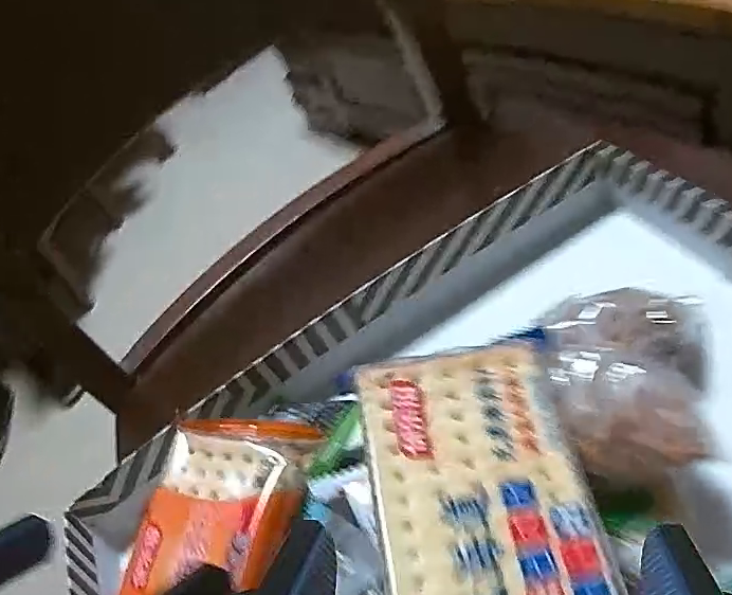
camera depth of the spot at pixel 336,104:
137 cm
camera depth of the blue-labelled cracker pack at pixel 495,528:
15 cm
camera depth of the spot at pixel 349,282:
39 cm
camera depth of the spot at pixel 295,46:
136 cm
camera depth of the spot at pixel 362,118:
130 cm
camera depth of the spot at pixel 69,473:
110 cm
